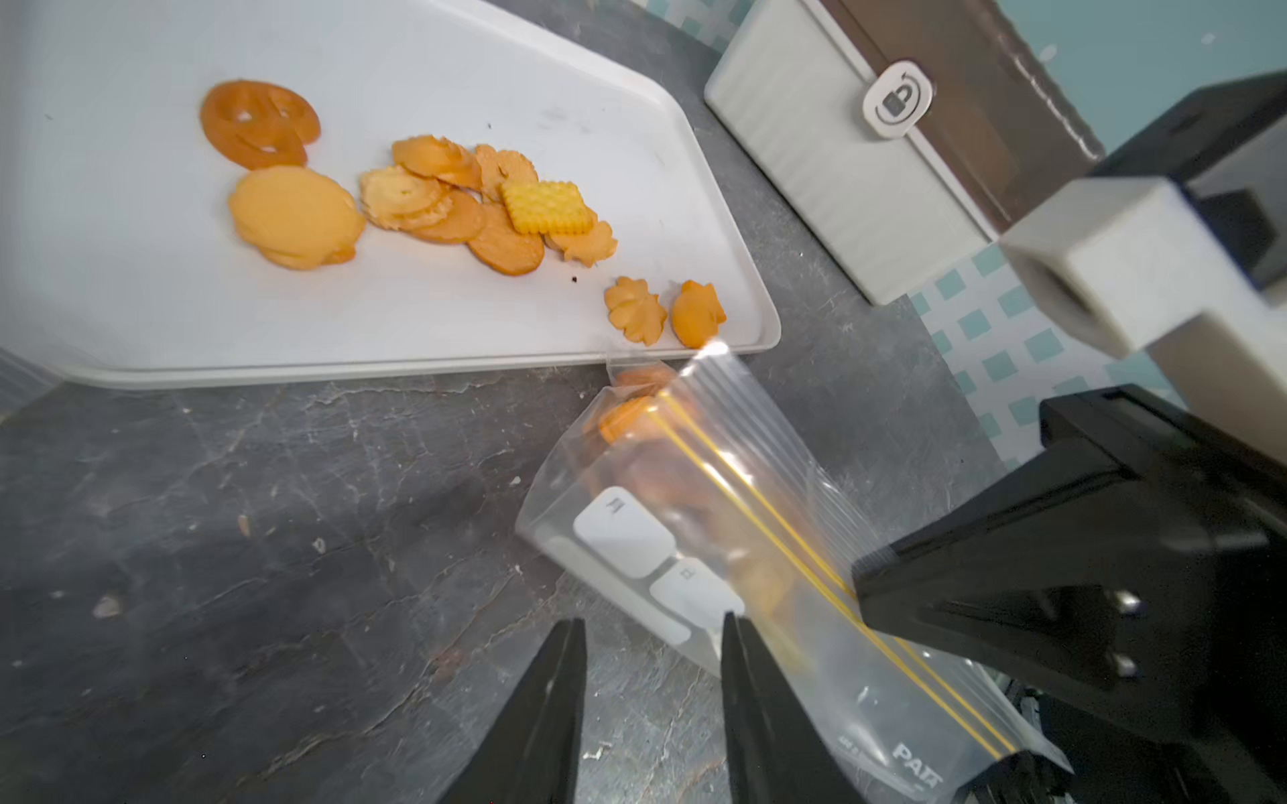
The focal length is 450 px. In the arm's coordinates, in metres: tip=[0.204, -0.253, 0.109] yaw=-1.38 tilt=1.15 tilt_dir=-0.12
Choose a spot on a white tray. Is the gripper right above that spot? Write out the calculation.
White tray: pixel (141, 299)
Going straight down, the gripper lands at: (496, 670)
Gap right in the image ≈ -0.138 m
Gap up in the image ≈ 0.094 m
Image right, in the arm's axes = (cos(yaw), sin(yaw)) = (cos(-1.38), sin(-1.38)) = (0.190, -0.982)
Image up, in the arm's axes = (-sin(yaw), cos(yaw)) = (0.982, 0.190)
Move = gap right × image right + gap up × image up = -0.138 × (0.190, -0.982) + 0.094 × (0.982, 0.190) = (0.066, 0.153) m
Goal = tip + move = (0.204, -0.253) + (0.066, 0.153) = (0.270, -0.100) m
Length of the move = √(0.066² + 0.153²) = 0.167 m
Lined up (within 0.02 m)? 0.167 ≥ 0.02, so no
